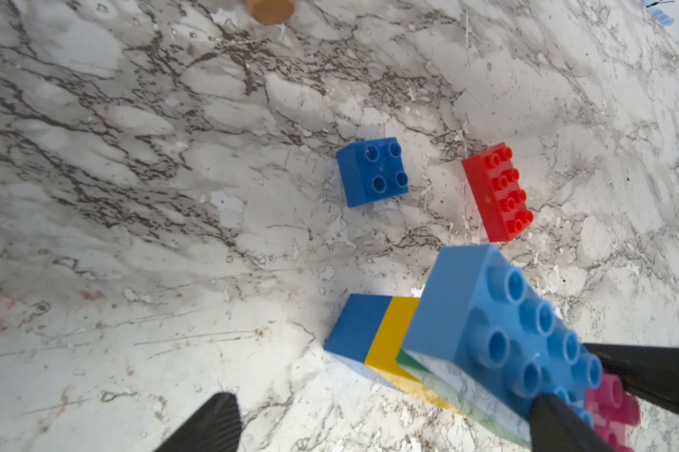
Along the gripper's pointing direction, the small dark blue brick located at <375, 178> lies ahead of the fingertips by 4.7 in.
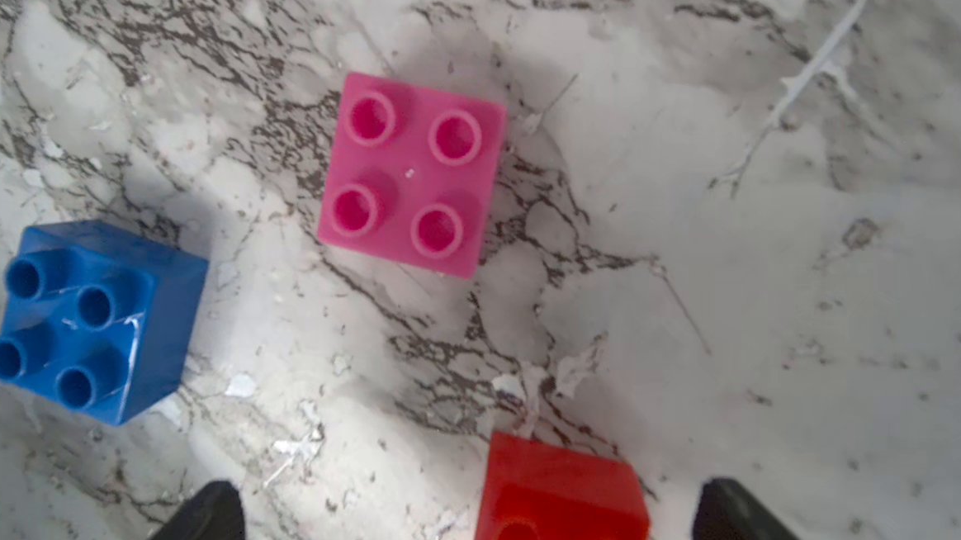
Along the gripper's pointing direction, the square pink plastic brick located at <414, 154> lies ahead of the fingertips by 1.3 in.
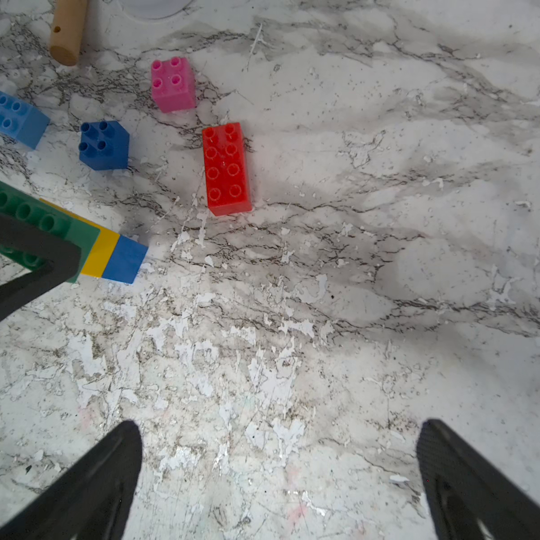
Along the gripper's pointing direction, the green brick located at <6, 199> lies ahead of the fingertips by 3.3 in.
